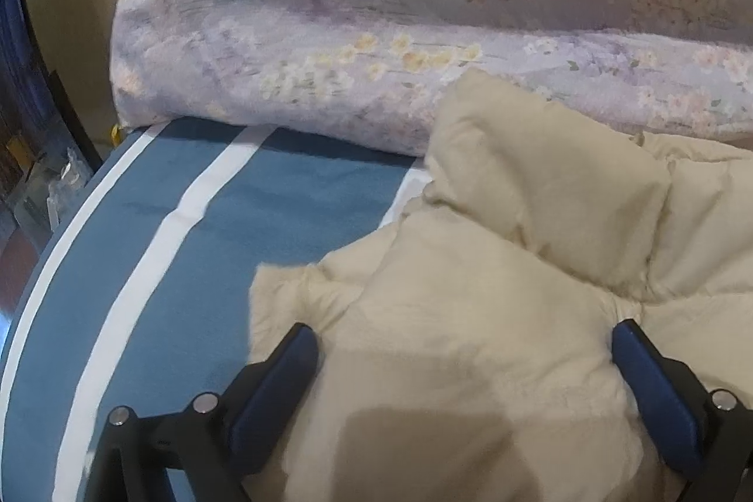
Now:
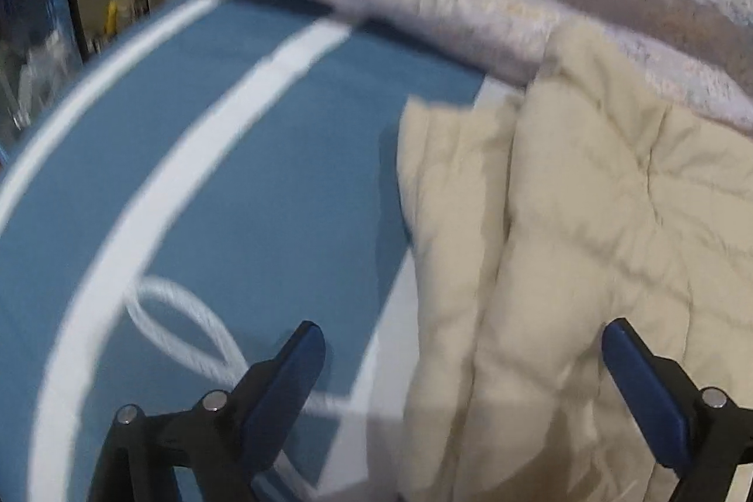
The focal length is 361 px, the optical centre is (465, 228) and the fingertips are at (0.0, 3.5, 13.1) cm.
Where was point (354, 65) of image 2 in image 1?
[249, 196]
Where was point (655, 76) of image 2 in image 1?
[655, 94]
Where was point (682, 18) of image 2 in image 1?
out of view
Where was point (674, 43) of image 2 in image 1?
[673, 28]
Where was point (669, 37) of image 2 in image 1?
[661, 22]
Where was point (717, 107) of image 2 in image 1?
out of view
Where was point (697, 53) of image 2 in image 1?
[711, 33]
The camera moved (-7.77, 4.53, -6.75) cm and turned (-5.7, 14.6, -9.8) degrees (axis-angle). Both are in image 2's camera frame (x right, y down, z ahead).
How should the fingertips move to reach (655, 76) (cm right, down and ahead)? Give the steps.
Match in image 1: (655, 94)
Lens distortion: too large to triangulate
Depth ~ 21.2 cm
Right of the camera ~ 13.4 cm
Down from the camera ~ -10.7 cm
From the fingertips = (right, down, depth) - fingertips = (13.4, -10.7, 21.2) - (0.0, 3.5, 13.1) = (13.4, -14.2, 8.1) cm
Between the fingers? no
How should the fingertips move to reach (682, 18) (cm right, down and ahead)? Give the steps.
Match in image 1: out of view, so can't triangulate
Depth ~ 18.9 cm
Right of the camera ~ 15.4 cm
Down from the camera ~ -14.8 cm
From the fingertips = (right, down, depth) - fingertips = (15.4, -14.8, 18.9) - (0.0, 3.5, 13.1) = (15.4, -18.3, 5.8) cm
Between the fingers? no
